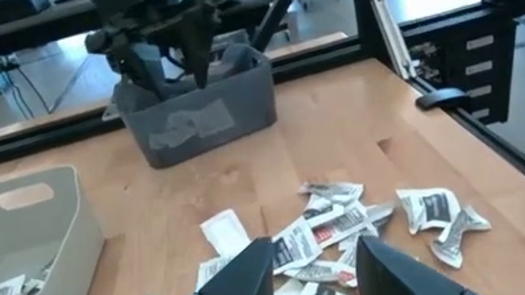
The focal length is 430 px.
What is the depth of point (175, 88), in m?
0.502
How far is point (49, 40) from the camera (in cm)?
101.2
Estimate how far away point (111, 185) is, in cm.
52.2
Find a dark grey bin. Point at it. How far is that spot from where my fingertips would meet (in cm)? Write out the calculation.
Where the fingertips would meet: at (311, 251), depth ~ 11.0 cm
Dark grey bin: at (184, 125), depth ~ 49.4 cm
Forward = object depth - fingertip depth = 49.4 - 11.0 = 38.4 cm
Right of the fingertips ~ -11.1 cm
Down from the fingertips ~ -7.8 cm
Distance = sqrt(forward**2 + right**2 + down**2) = sqrt(38.4**2 + (-11.1)**2 + (-7.8)**2) = 40.7 cm
